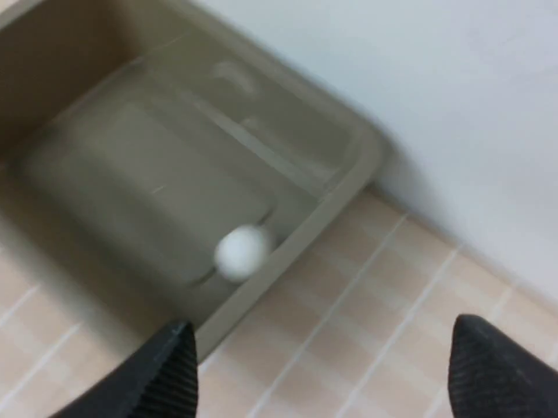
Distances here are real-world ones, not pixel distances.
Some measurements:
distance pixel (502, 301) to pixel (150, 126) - 32.2 cm
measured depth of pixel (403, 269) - 39.8 cm
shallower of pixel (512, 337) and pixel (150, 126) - Pixel (512, 337)
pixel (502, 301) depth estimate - 38.1 cm
